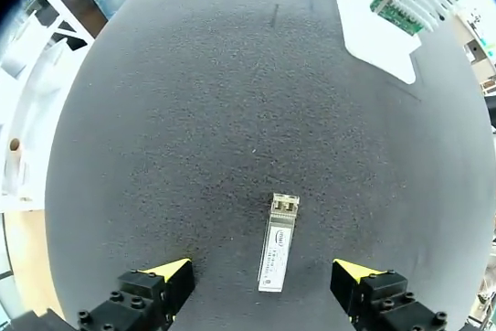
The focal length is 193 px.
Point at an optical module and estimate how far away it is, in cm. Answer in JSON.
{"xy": [278, 243], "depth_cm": 10.0}
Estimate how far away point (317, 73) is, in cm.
11.2
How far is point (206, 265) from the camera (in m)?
0.102
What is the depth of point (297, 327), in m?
0.107
